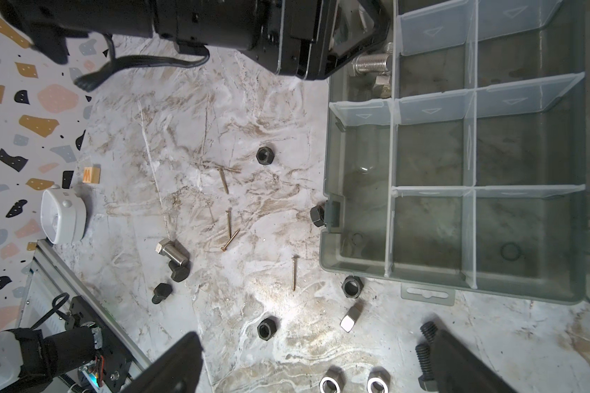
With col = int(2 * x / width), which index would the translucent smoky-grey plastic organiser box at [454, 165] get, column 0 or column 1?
Column 1
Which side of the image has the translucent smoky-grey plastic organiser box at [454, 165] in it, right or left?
Right
